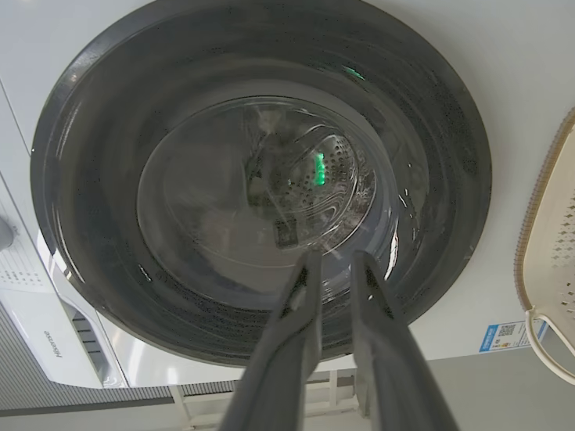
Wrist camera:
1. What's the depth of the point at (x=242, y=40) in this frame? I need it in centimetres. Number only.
31.1
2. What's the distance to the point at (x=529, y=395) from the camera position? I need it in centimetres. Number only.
70.9
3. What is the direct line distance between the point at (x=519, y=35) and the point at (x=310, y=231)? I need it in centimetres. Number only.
31.3
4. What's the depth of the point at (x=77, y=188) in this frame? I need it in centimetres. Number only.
38.0
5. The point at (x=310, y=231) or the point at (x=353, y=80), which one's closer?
point at (x=353, y=80)
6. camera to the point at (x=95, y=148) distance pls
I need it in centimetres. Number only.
35.9
